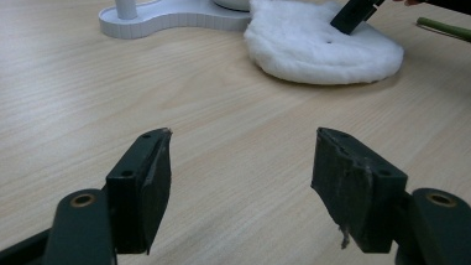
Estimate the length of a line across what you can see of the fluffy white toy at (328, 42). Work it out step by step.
Real size ≈ 14.6 cm
Edges: (244, 37), (402, 48)
Size in pixels = √((402 − 244)² + (48 − 37)²) = 158 px
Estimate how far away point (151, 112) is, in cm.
18.8
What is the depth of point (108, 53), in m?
0.245
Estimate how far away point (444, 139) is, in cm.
19.2
